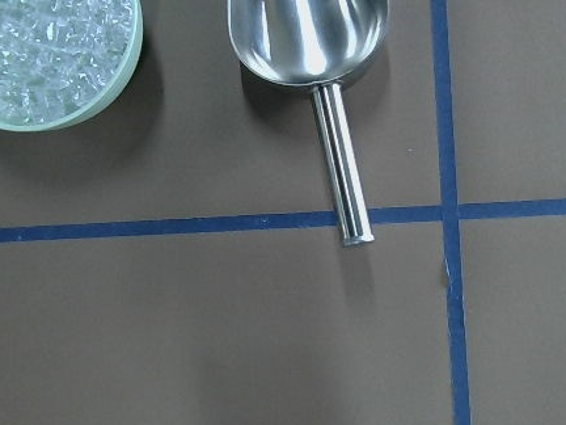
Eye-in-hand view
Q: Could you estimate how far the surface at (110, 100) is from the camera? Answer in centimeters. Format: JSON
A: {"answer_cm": 37.6}
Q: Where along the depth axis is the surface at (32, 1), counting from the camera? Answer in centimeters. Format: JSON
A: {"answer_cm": 38.6}
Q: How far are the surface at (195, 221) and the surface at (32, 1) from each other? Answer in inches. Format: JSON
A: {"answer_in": 6.8}
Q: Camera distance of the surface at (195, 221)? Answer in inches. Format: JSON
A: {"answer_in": 15.8}
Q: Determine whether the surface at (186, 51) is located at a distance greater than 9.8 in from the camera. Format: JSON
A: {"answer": true}
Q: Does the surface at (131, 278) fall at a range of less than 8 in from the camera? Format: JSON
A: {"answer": false}
